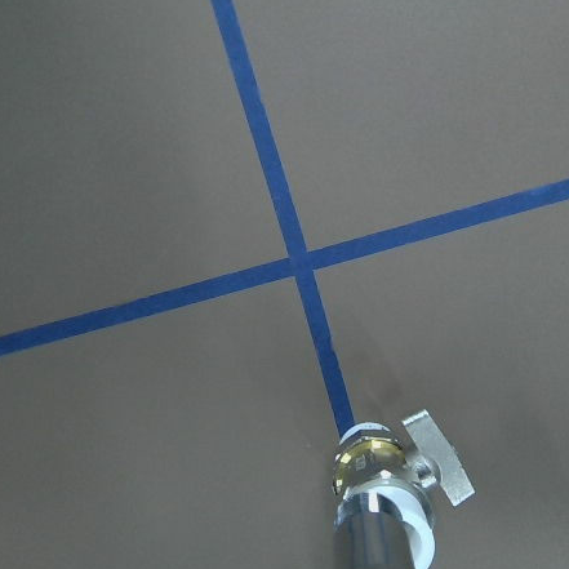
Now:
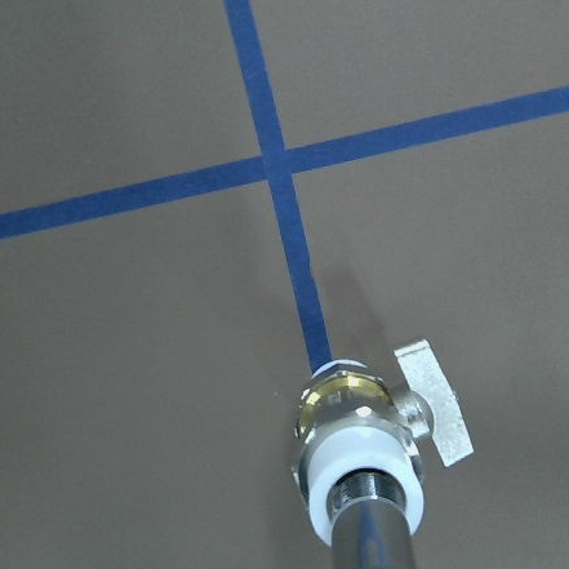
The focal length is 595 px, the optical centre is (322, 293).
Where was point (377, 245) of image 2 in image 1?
[385, 323]
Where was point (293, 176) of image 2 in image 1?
[314, 271]
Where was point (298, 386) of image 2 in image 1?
[329, 442]
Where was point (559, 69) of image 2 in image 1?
[522, 177]
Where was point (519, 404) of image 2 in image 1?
[509, 445]
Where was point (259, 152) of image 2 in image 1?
[287, 255]
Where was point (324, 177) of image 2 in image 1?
[339, 271]
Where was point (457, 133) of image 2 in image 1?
[444, 231]
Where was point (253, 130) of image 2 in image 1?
[281, 238]
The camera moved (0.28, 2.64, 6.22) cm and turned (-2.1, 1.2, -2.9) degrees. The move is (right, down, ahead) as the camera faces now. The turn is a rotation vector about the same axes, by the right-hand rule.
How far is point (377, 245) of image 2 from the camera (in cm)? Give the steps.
Match in image 1: (385, 323)
Lens distortion: small
Corrected for the turn = (385, 323) rotated by (2.1, -1.2, 2.9) degrees = (371, 304)
Shift in y = 304 - 245 = 59 px
Pixels from centre = 304 - 293 = 11 px
Depth = (focal length × move down - pixels from centre × move ahead) / shift = (595 × 2.64 - 11 × 6.22) / 59 = (1570.8 - 68.42) / 59 = 1502.38 / 59 = 25.5 cm
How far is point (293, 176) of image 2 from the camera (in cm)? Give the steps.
Match in image 1: (314, 271)
Lens distortion: small
Corrected for the turn = (314, 271) rotated by (2.1, -1.2, 2.9) degrees = (303, 248)
Shift in y = 248 - 176 = 72 px
Pixels from centre = 248 - 293 = -45 px
Depth = (focal length × move down - pixels from centre × move ahead) / shift = (595 × 2.64 - (-45) × 6.22) / 72 = (1570.8 - (-279.9)) / 72 = 1850.7 / 72 = 25.7 cm
